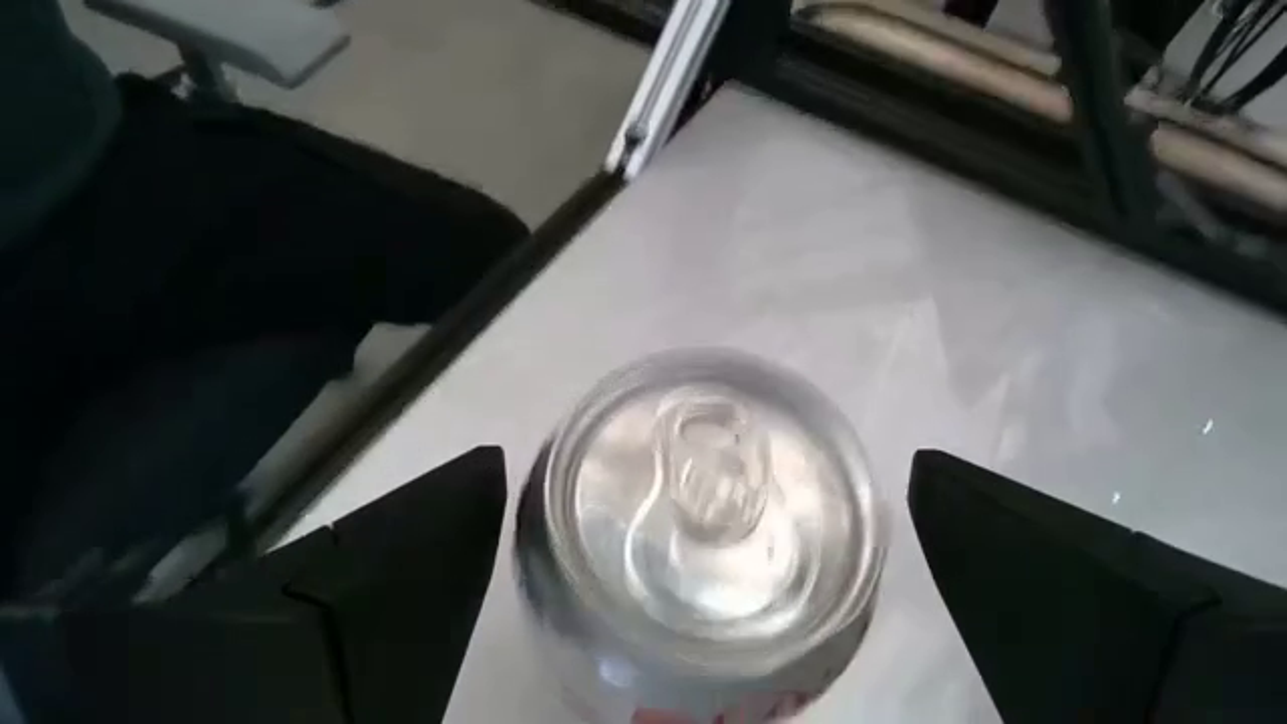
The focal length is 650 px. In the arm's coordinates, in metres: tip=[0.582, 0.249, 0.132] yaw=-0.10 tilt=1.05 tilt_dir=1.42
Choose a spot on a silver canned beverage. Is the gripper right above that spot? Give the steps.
Silver canned beverage: at (698, 539)
Spot straight below the gripper: (714, 476)
Gap right in the picture ≈ -0.004 m
Gap up in the picture ≈ -0.013 m
Picture right, in the arm's axes = (cos(yaw), sin(yaw)) = (cos(-0.10), sin(-0.10)) = (0.995, -0.100)
Picture up, in the arm's axes = (-sin(yaw), cos(yaw)) = (0.100, 0.995)
Move = gap right · picture right + gap up · picture up = -0.004 · (0.995, -0.100) + (-0.013) · (0.100, 0.995) = (-0.005, -0.013) m
Target = tip + move = (0.582, 0.249) + (-0.005, -0.013) = (0.577, 0.236) m
Distance to move = √((-0.005)² + (-0.013)²) = 0.014 m
Lined up (within 0.02 m)? 0.014 < 0.02, so yes
